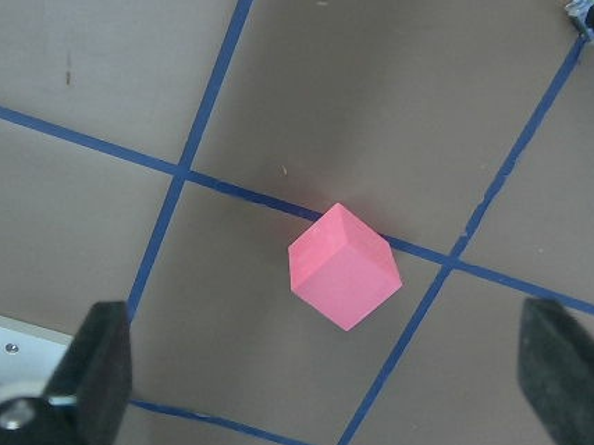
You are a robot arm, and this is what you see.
Estimate the camera's range to the pink cube at (344, 271). Tell me briefly. -> Around 480mm.
How far is the pink cube at (344, 271) displaced sideways from the gripper fingers? Tell me briefly. -> 31mm right, roughly.
